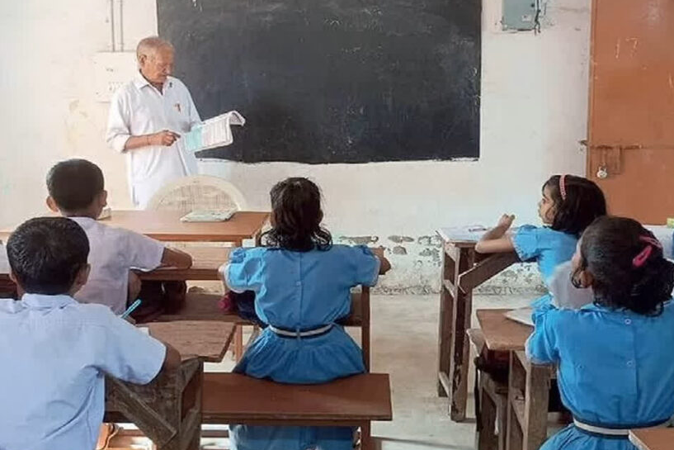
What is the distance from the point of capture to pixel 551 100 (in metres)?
5.09

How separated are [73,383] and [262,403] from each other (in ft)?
2.46

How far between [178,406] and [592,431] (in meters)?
0.92

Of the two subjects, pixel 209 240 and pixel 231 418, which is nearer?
pixel 231 418

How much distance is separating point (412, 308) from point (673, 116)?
1.82 meters

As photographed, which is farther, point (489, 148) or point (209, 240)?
point (489, 148)

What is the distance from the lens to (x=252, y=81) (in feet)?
16.5

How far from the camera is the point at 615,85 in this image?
15.6 feet

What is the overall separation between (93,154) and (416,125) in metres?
1.98

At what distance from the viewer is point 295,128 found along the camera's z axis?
16.8 feet

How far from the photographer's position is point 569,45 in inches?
198

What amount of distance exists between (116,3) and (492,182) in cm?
252

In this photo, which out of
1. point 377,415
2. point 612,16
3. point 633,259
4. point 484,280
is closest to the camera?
point 633,259

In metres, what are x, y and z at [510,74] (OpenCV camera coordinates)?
(1.04, -0.90, 5.07)

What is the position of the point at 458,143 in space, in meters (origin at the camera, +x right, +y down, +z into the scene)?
(0.74, -0.50, 5.15)

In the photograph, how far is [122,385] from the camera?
1813 millimetres

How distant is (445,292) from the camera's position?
3.49 meters

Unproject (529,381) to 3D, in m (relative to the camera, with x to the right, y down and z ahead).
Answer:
(0.47, 0.38, 2.07)

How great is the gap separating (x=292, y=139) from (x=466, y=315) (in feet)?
7.11

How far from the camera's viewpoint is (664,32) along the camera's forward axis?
185 inches

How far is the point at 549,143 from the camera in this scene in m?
5.15

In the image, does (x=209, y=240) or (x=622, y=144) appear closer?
(x=209, y=240)

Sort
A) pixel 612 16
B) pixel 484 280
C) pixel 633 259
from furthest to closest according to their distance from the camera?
pixel 612 16 → pixel 484 280 → pixel 633 259
